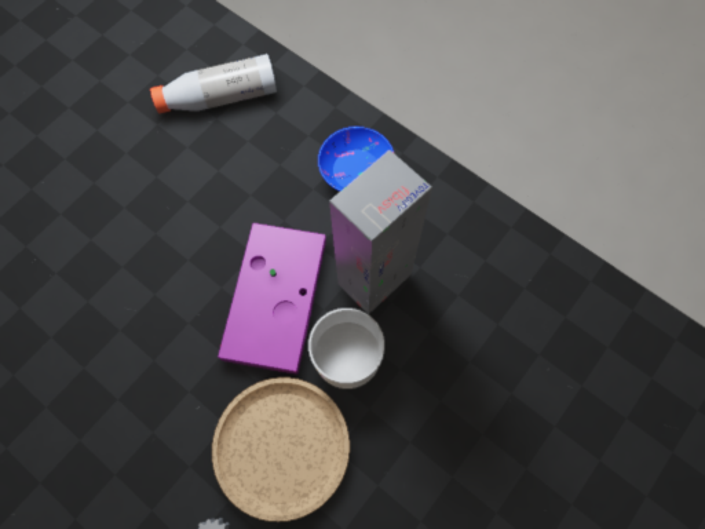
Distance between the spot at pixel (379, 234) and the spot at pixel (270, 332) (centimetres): 22 centimetres
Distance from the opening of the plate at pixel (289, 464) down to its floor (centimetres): 1 centimetre
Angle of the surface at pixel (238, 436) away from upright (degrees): 89 deg
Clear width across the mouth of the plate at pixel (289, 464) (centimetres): 12 centimetres
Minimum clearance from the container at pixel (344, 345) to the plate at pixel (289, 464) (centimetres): 1 centimetre
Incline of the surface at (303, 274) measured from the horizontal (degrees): 0 deg
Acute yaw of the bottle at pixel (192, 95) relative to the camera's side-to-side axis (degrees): 16 deg
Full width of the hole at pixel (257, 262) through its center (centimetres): 2 centimetres
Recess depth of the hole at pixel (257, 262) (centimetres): 1 centimetre
